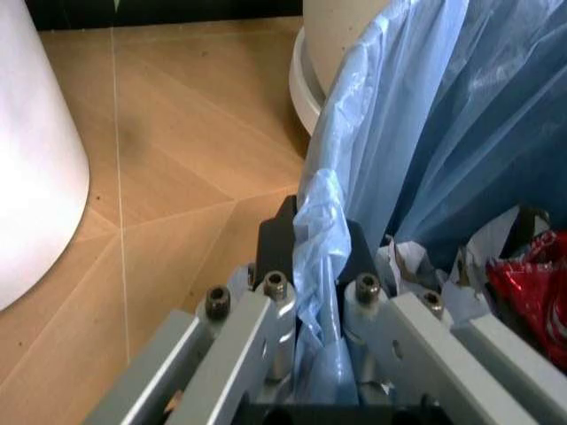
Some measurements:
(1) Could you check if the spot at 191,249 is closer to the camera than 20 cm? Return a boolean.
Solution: false
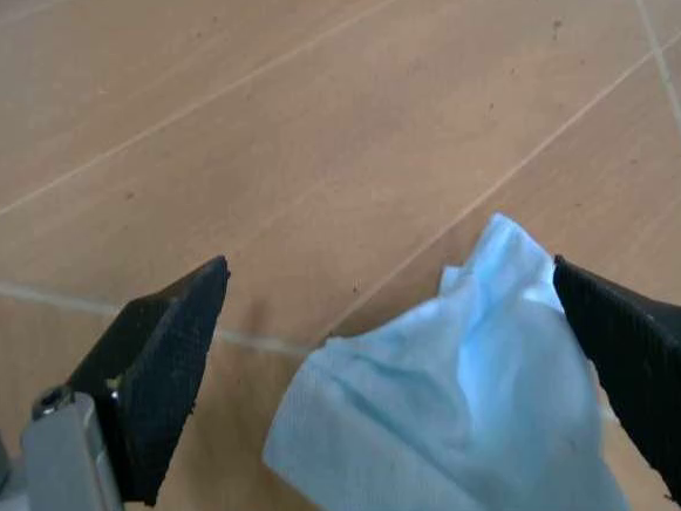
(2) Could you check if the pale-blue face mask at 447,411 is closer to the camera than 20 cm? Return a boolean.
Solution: true
